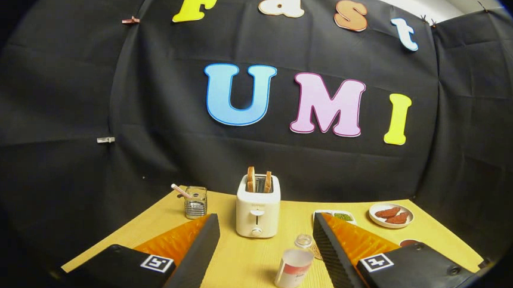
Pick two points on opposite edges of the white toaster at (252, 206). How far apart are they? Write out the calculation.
Real size ≈ 11.3 cm
Edge pixels: (235, 206), (279, 207)
Apparent size = √((279 − 235)² + (207 − 206)²) = 44 px
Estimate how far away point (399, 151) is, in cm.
88.2
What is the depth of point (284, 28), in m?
0.798
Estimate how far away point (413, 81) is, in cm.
84.8
